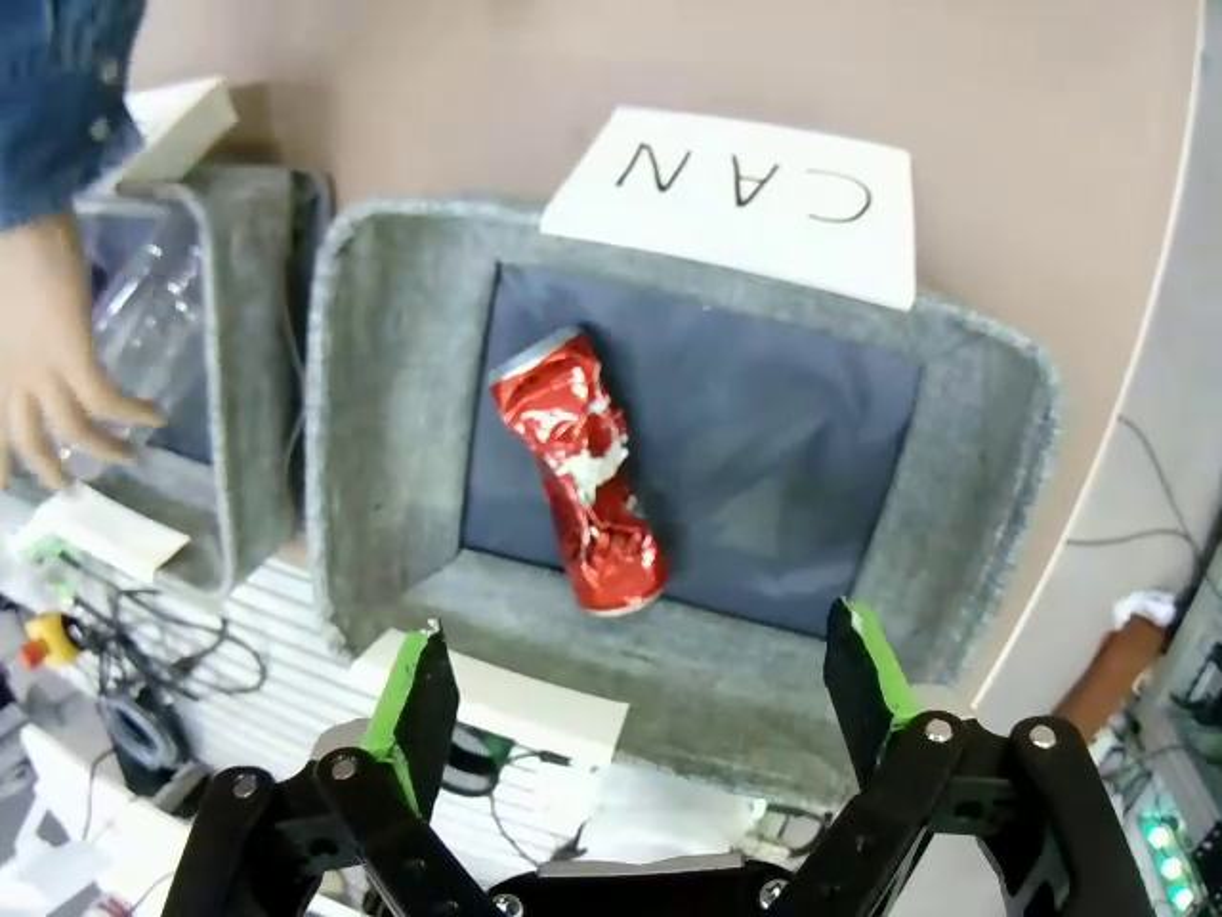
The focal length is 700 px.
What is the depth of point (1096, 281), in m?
0.277
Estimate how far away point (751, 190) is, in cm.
23.7
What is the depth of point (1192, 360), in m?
0.978
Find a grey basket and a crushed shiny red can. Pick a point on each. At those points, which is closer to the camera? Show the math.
Grey basket: at (732, 707), depth ≈ 34.5 cm
Crushed shiny red can: at (548, 392), depth ≈ 29.8 cm
Comparison: 29.8 < 34.5
Answer: crushed shiny red can
